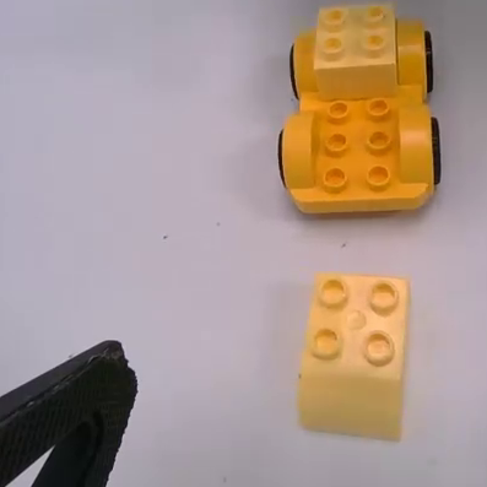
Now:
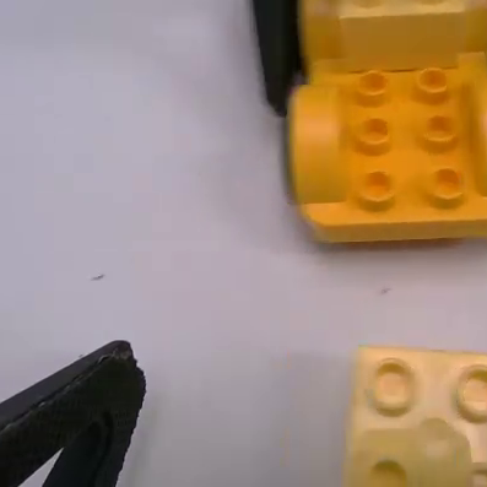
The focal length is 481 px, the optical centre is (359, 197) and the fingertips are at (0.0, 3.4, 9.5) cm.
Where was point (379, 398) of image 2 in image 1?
[324, 299]
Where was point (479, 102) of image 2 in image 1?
[399, 123]
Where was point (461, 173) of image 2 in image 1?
[389, 169]
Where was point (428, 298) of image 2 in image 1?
[371, 249]
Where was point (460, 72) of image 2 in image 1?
[397, 100]
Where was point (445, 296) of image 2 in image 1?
[382, 247]
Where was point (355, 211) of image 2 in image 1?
[321, 193]
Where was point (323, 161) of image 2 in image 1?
[300, 162]
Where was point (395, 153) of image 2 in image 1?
[350, 156]
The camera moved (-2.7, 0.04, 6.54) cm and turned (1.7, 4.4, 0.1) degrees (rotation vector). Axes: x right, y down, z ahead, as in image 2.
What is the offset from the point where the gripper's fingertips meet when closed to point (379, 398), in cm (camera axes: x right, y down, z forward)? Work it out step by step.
Match in image 1: (324, 299)
Lens distortion: small
Corrected for the turn = (324, 299) rotated by (-1.7, -4.4, -0.1) degrees = (286, 315)
Parallax in x = 286 - 379 = -93 px
Pixels from centre = 286 - 359 = -73 px
Depth = (focal length * move right - pixels from centre * move ahead) / parallax = (481 * (-2.7) - (-73) * 6.54) / (-93) = (-1298.7 - (-477.42)) / (-93) = -821.28 / (-93) = 8.8 cm
Right of the camera = (x - centre x) * depth / focal length = (379 - 359) * 8.8 / 481 = 0.4 cm
Down from the camera = (y - centre y) * depth / focal length = (398 - 197) * 8.8 / 481 = 3.7 cm
Offset = (right, down, depth) - fingertips = (0.4, 3.7, 8.8) - (0.0, 3.4, 9.5) = (0.4, 0.3, -0.7) cm
Between the fingers? yes
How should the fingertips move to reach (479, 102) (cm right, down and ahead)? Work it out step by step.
Match in image 1: (399, 123)
Lens distortion: small
Corrected for the turn = (399, 123) rotated by (-1.7, -4.4, -0.1) degrees = (362, 138)
Parallax in x = 362 - 479 = -117 px
Pixels from centre = 362 - 359 = 3 px
Depth = (focal length * move right - pixels from centre * move ahead) / parallax = (481 * (-2.7) - 3 * 6.54) / (-117) = (-1298.7 - 19.62) / (-117) = -1318.32 / (-117) = 11.3 cm
Right of the camera = (x - centre x) * depth / focal length = (479 - 359) * 11.3 / 481 = 2.8 cm
Down from the camera = (y - centre y) * depth / focal length = (102 - 197) * 11.3 / 481 = -2.2 cm
Offset = (right, down, depth) - fingertips = (2.8, -2.2, 11.3) - (0.0, 3.4, 9.5) = (2.8, -5.6, 1.8) cm
Between the fingers? no
